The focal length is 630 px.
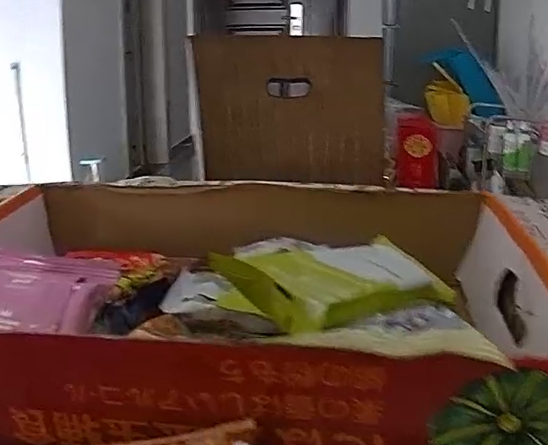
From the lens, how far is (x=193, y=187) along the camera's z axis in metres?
0.444

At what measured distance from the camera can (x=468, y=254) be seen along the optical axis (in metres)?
0.430

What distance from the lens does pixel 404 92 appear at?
9.959 ft

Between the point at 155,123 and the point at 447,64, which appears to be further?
the point at 155,123

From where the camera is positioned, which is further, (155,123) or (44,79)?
(155,123)

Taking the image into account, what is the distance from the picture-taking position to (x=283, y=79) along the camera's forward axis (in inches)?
49.07

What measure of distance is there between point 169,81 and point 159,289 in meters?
3.968

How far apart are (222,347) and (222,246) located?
0.771 ft

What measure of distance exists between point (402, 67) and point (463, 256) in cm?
273.8

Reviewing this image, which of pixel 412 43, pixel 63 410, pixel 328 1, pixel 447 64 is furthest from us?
pixel 328 1

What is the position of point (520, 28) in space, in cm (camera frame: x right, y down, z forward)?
(104.0, -86.7, 247.4)

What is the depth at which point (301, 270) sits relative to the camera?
11.40 inches

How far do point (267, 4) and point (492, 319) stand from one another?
4641mm

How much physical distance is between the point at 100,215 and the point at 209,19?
4.547m

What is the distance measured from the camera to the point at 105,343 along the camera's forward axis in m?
0.219

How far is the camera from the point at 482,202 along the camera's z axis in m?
0.419

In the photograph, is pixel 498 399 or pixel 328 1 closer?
pixel 498 399

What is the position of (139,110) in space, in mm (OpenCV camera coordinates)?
(-838, -725, 3888)

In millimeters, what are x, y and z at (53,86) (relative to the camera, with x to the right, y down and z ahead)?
(-1008, -658, 2759)

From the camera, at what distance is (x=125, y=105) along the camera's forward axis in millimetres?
3614

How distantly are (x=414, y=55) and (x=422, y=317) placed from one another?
116.23 inches

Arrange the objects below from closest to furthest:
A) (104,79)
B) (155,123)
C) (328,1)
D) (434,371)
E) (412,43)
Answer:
(434,371), (412,43), (104,79), (155,123), (328,1)

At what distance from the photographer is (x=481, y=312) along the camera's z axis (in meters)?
0.373
